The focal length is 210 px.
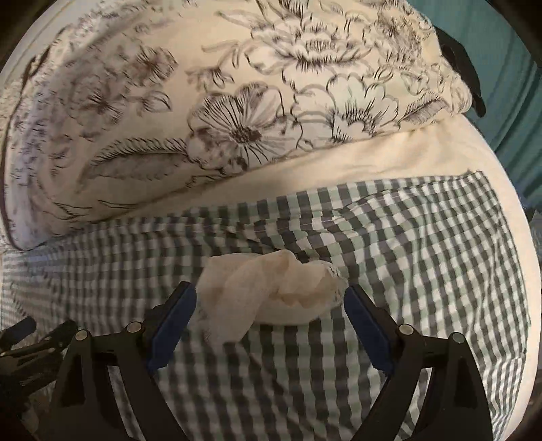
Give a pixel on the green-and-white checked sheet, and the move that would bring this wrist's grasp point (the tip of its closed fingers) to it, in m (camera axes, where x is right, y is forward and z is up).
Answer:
(423, 271), offset (0.133, 0.014, -0.002)

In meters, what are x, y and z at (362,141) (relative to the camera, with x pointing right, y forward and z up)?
(0.104, 0.203, 0.097)

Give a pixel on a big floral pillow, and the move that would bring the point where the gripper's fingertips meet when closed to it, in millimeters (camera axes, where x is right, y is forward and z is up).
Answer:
(220,112), offset (-44, 28, 136)

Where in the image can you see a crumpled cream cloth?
(271, 292)

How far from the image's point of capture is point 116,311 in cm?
15.6

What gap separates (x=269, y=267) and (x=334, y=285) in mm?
47

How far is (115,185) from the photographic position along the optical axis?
0.530ft

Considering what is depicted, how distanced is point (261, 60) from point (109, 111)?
0.151 meters

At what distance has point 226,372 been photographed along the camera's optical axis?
0.131m

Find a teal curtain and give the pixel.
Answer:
(515,85)

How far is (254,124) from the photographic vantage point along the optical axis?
0.166 m

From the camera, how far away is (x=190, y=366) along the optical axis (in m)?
0.133

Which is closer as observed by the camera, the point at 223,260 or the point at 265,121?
the point at 223,260

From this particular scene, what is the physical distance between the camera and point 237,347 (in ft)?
0.458

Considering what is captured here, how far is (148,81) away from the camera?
0.430 feet

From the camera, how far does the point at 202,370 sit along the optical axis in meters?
0.132

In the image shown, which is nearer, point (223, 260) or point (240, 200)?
point (223, 260)

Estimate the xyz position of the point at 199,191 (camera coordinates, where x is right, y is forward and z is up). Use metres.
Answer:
(-0.071, 0.198, 0.037)

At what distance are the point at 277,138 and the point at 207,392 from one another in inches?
8.96

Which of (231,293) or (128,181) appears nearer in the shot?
(231,293)

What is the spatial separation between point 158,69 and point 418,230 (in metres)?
0.280
